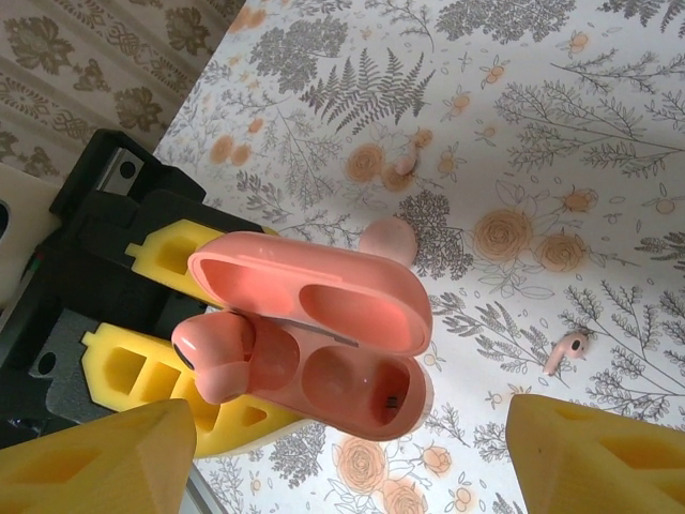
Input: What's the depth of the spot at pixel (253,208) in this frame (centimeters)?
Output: about 45 cm
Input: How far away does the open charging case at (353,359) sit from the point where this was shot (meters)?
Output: about 0.10 m
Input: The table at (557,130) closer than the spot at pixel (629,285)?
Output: no
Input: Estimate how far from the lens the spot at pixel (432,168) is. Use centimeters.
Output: about 35 cm
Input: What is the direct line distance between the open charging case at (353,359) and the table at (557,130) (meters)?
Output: about 0.28 m
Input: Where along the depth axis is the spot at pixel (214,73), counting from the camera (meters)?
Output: about 0.58 m
